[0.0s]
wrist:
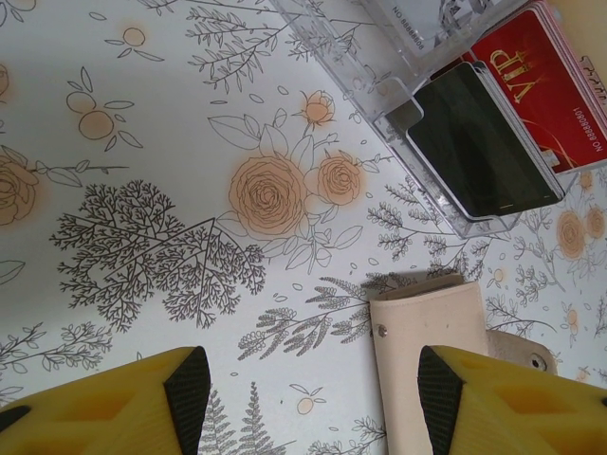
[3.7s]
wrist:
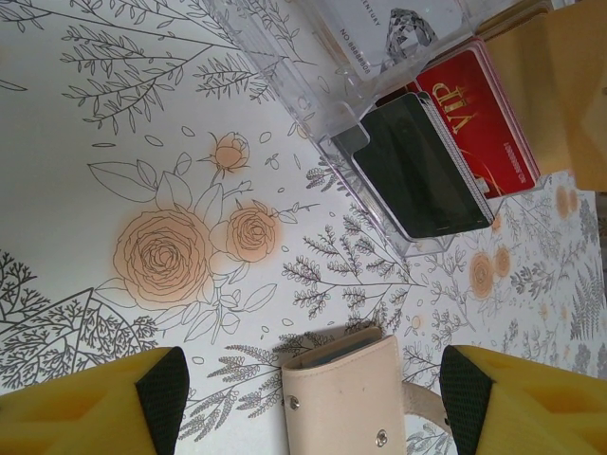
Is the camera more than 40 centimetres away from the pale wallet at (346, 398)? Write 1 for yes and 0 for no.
0
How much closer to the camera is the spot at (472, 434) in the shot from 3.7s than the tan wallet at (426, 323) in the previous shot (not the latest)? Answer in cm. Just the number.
11.8
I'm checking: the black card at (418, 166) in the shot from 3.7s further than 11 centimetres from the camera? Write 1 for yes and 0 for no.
1
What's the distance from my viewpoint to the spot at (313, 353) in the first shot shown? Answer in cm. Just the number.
18.4
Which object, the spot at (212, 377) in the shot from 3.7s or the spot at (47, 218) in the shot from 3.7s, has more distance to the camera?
spot at (212, 377) in the shot from 3.7s
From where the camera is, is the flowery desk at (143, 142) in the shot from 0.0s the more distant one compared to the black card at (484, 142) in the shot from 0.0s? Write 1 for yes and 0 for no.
0
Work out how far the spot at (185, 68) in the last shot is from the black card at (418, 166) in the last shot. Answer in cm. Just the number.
12.4
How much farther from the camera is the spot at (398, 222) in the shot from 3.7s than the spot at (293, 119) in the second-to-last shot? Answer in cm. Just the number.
4.4
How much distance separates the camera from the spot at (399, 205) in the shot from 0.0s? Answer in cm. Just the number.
21.6
